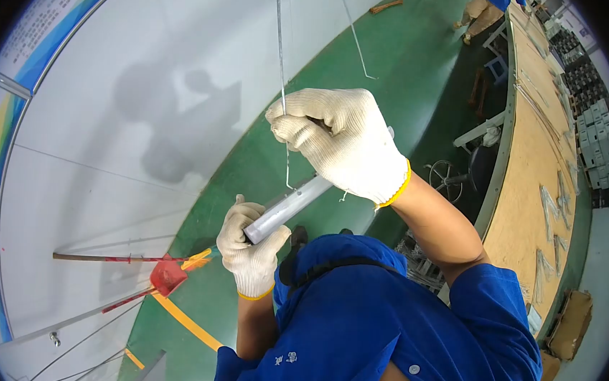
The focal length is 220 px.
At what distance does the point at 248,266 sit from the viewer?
0.893 feet

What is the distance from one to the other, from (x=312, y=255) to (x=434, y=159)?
1.363 m

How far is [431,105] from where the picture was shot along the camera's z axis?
4.798ft

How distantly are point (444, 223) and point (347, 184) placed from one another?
5.57 inches

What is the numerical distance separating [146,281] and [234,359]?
133.7 centimetres

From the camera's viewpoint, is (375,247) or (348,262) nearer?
(348,262)

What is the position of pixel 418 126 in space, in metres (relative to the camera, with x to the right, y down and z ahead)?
(0.871, -0.510, 1.497)

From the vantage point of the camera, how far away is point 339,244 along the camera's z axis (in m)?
0.503

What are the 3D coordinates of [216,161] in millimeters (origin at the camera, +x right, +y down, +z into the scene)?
(-542, -189, 1294)

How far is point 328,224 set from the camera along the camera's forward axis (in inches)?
52.57

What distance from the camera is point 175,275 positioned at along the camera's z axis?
1290mm

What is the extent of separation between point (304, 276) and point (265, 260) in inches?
7.94

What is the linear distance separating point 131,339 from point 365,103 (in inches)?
86.11

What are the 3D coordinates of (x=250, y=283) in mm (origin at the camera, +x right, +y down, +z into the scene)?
(-76, 129, 284)

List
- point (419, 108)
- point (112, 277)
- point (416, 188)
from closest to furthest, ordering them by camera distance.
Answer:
1. point (416, 188)
2. point (112, 277)
3. point (419, 108)

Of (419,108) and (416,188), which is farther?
(419,108)

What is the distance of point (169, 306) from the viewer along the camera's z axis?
1171mm

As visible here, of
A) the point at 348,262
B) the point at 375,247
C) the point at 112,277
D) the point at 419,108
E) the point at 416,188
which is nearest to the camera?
the point at 416,188

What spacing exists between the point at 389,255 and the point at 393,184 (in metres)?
0.366

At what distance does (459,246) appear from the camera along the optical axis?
234 mm

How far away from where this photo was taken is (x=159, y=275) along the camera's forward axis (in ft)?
4.094

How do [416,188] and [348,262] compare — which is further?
[348,262]

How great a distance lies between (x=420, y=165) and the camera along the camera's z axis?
1.446 metres
